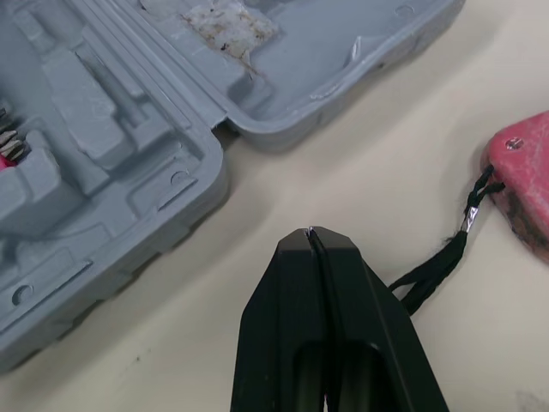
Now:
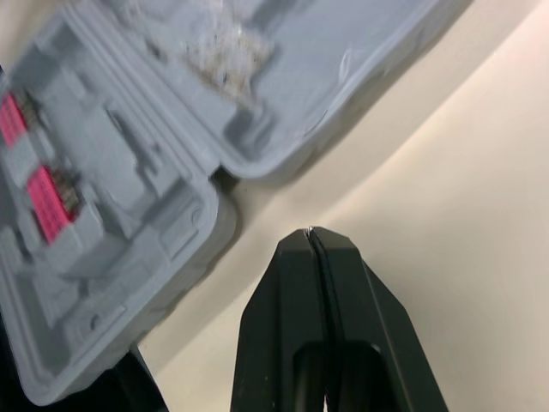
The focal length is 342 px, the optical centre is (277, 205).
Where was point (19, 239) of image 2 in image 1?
out of view
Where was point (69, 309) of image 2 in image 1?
out of view
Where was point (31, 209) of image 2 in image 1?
out of view
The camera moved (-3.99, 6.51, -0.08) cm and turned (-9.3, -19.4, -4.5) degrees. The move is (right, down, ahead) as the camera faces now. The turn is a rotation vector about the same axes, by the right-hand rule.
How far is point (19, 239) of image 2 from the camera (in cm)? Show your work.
Match in image 1: out of view, so can't triangulate
Depth ≈ 17.4 cm
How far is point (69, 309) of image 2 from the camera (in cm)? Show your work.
Match in image 1: out of view, so can't triangulate
Depth ≈ 14.5 cm
